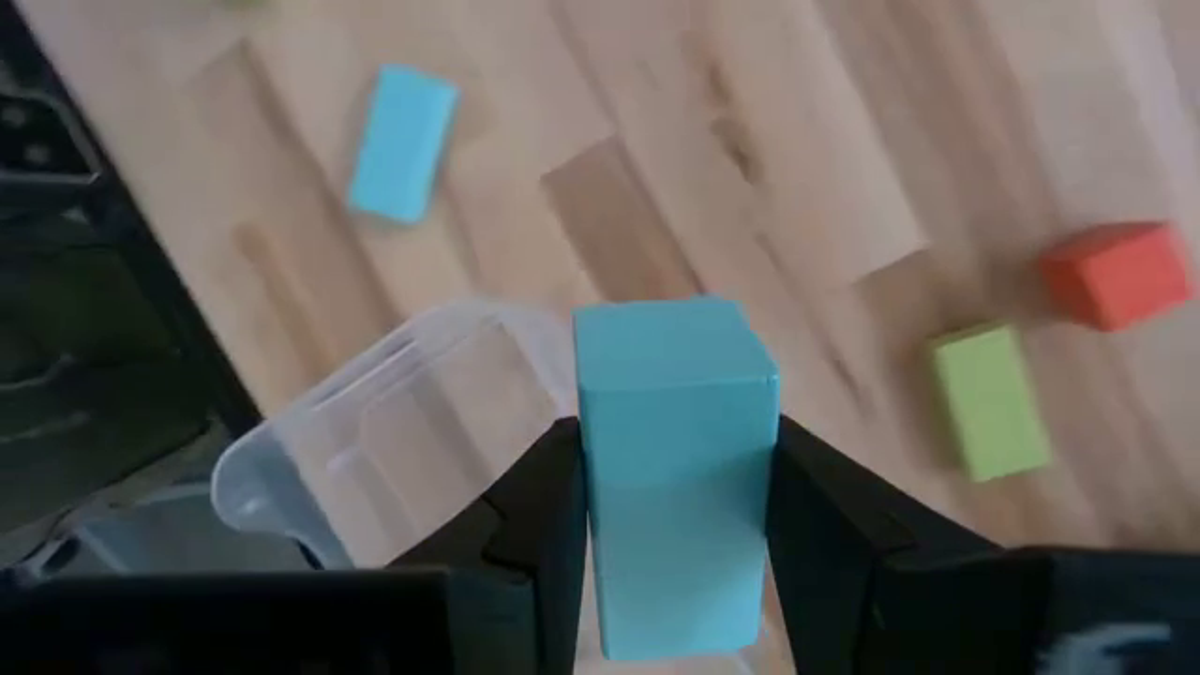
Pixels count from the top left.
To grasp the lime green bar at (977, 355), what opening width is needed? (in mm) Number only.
32
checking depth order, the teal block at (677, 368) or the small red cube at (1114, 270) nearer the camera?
teal block
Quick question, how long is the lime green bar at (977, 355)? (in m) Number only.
0.062
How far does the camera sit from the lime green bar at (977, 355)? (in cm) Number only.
24.2
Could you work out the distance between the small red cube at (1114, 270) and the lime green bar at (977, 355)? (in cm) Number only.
5.3
